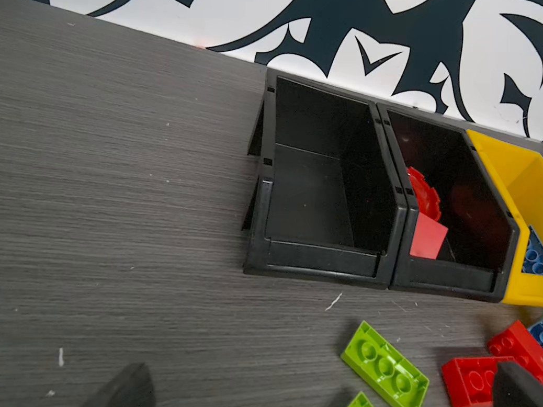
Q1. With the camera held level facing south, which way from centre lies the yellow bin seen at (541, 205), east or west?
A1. West

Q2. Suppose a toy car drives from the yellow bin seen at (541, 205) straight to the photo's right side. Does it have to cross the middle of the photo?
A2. No

